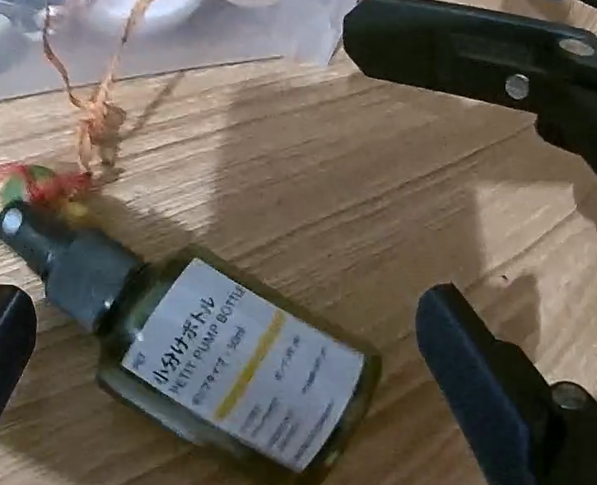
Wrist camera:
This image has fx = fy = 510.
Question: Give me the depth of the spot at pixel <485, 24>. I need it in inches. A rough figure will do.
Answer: The spot at pixel <485, 24> sits about 3 in away.

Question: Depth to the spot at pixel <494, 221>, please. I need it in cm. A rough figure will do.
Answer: About 19 cm from the camera.

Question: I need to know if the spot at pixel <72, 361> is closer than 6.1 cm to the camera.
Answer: no

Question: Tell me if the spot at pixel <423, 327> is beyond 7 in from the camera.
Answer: no

